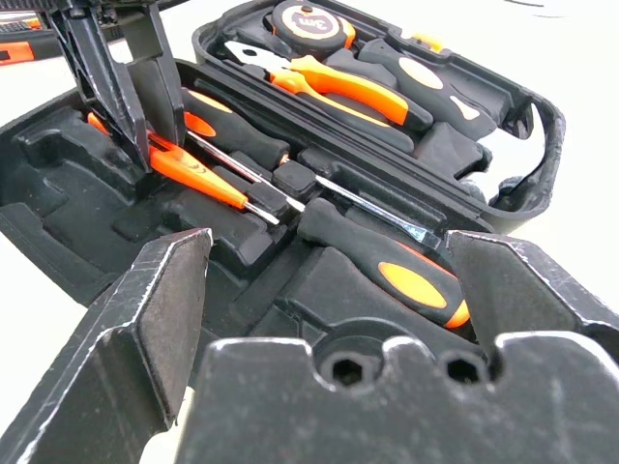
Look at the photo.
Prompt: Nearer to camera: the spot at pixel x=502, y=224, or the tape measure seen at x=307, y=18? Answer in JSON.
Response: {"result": "spot at pixel x=502, y=224"}

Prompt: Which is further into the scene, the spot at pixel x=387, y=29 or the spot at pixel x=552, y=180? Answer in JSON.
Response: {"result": "spot at pixel x=387, y=29"}

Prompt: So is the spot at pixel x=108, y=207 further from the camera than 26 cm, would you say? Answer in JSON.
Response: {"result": false}

